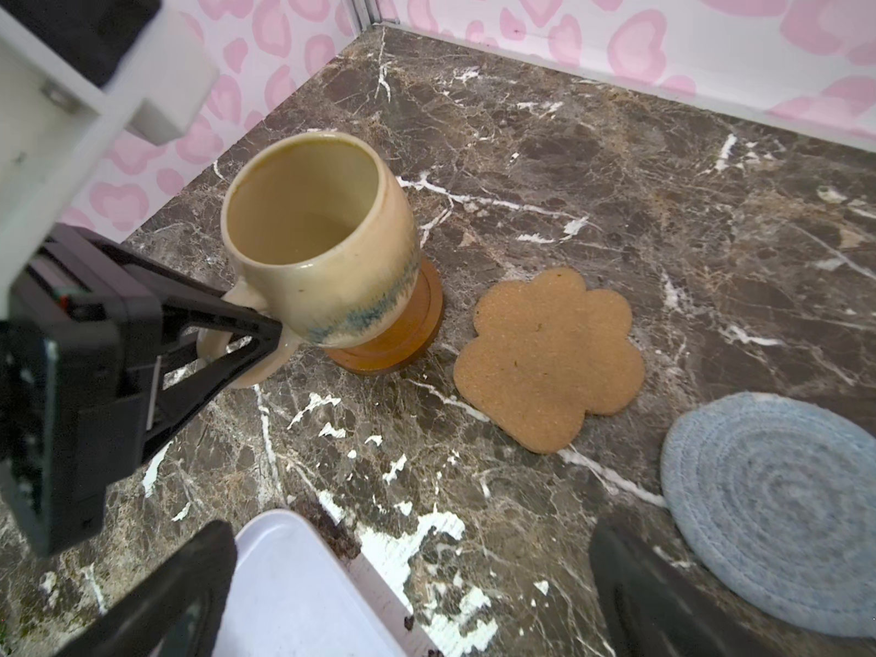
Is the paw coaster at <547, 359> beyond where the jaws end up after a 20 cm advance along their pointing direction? no
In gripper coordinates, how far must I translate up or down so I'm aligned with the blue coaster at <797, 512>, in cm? down: 7.4 cm
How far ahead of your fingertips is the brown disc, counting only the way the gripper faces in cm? 18.1 cm
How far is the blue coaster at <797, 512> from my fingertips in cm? 22.0 cm
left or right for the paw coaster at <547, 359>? right
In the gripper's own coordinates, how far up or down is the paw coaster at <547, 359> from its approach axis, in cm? down: 4.4 cm
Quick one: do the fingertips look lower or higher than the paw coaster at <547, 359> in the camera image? lower
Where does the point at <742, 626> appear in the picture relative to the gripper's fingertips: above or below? below
